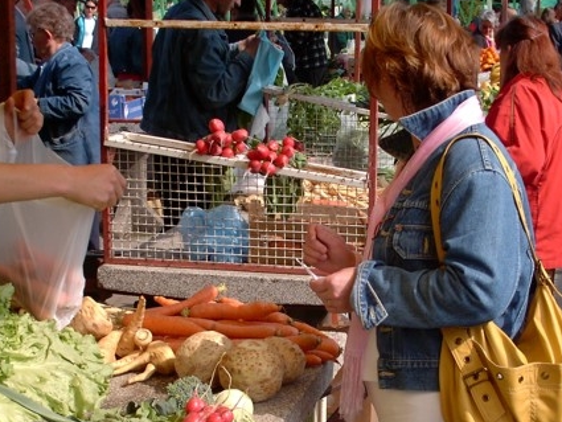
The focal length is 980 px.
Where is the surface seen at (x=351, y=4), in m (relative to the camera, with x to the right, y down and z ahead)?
(1.79, -5.27, 25.05)

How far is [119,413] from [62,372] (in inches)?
7.0

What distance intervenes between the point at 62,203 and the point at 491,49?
10892 millimetres

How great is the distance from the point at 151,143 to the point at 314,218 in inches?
33.2

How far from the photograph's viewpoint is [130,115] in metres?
8.60

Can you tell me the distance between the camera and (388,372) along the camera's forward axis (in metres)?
2.49

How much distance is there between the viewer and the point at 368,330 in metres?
2.56

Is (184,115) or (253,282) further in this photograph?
(184,115)

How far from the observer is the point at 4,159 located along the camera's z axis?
2.80 m

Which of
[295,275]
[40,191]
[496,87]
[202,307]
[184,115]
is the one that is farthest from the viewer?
[496,87]

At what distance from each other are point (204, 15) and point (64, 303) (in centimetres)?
302

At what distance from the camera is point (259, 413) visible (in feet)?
9.19

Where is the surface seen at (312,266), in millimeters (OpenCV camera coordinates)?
(95, 167, 2933)

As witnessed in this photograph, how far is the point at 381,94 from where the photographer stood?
258cm

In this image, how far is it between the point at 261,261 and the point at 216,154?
0.54 meters

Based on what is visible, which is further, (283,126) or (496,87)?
(496,87)

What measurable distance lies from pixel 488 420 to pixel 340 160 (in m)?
3.79

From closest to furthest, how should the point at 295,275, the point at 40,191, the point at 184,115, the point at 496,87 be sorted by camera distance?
the point at 40,191, the point at 295,275, the point at 184,115, the point at 496,87

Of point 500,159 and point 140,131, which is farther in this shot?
point 140,131

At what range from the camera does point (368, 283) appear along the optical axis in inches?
95.7

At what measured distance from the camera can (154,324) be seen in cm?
348

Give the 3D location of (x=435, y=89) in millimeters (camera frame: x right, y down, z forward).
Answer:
(393, -309, 2478)

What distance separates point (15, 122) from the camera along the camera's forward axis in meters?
2.84
